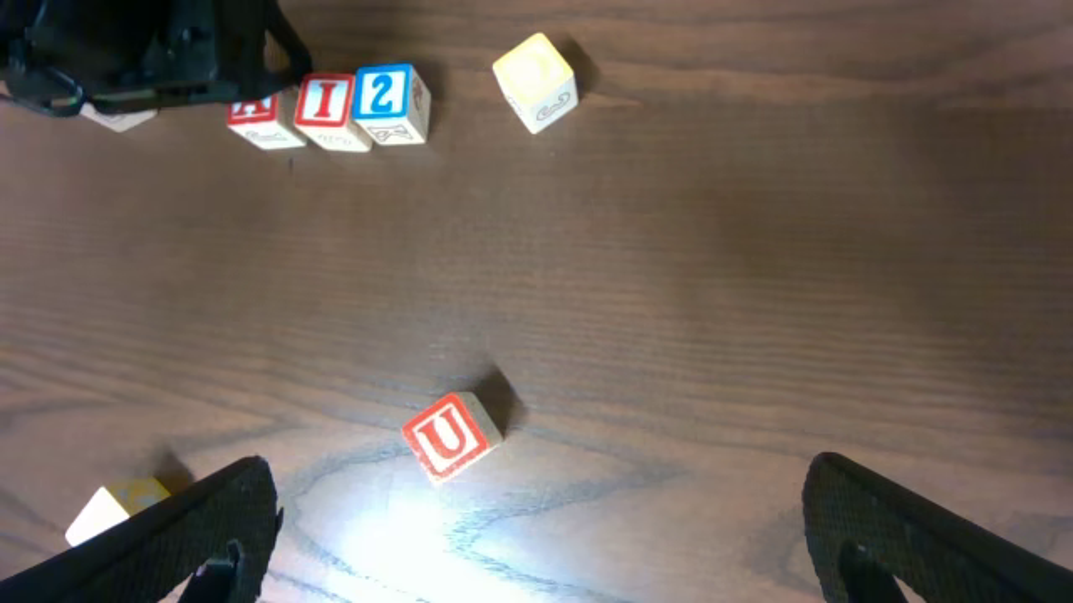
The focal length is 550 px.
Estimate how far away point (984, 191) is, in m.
0.246
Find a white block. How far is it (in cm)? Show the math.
Position in the image: (393, 99)
Edge pixels: (392, 66), (392, 144)
Span in pixels = 144 - 66 = 78 px
Physical span ≈ 4.0 cm
Distance from the camera = focal length * physical span / span in pixels = 550 * 4.0 / 78 = 28.2 cm
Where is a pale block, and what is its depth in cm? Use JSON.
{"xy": [121, 499], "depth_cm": 26.7}
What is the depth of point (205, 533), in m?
0.079
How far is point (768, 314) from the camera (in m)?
0.254
